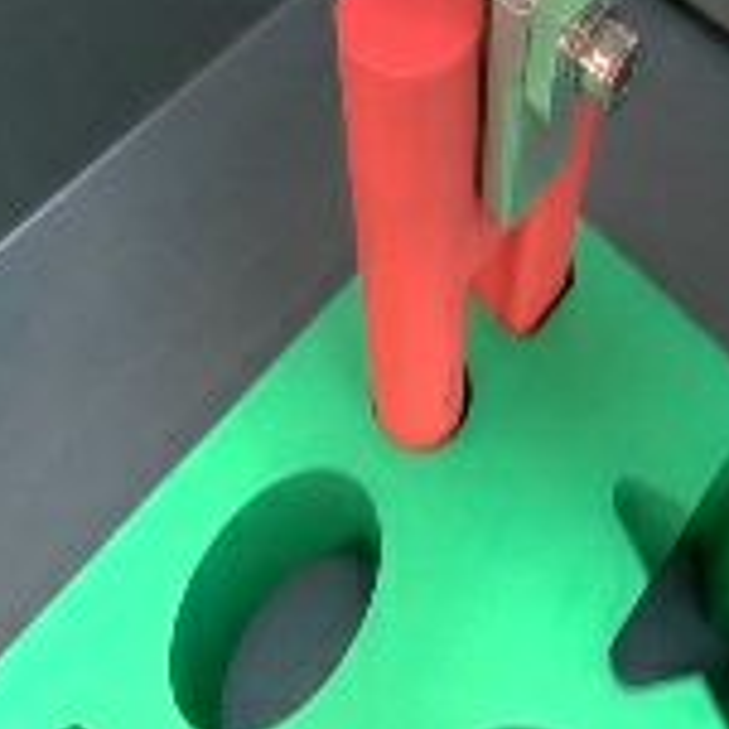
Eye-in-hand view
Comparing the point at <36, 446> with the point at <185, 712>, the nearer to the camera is the point at <185, 712>.
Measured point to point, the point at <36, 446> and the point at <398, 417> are 14cm apart.
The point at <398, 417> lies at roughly 18cm from the camera.
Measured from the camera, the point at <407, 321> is 15cm away.
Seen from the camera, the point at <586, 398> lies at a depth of 20cm.
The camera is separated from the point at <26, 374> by 27cm.
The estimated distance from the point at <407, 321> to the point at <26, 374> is 17cm.
